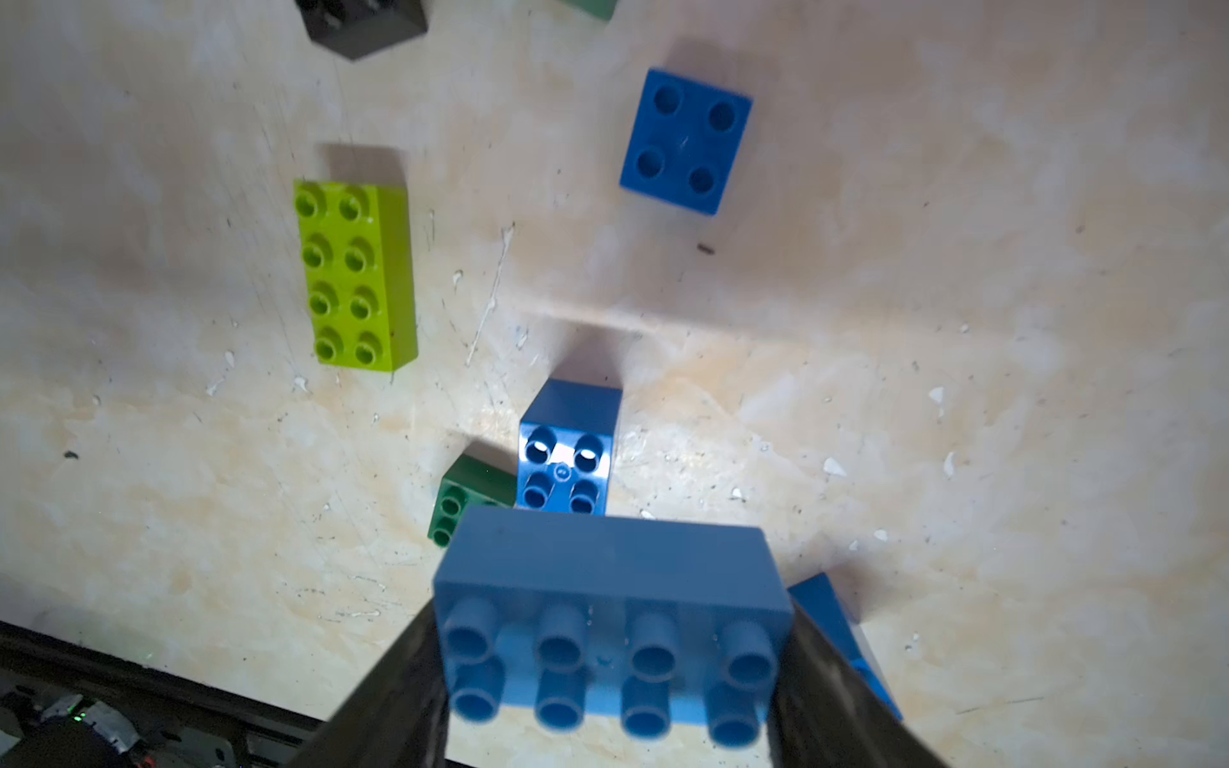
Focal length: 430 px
How far does the blue brick located at (x=629, y=619) extend at its longest? [meters] -> 0.062 m, roughly.
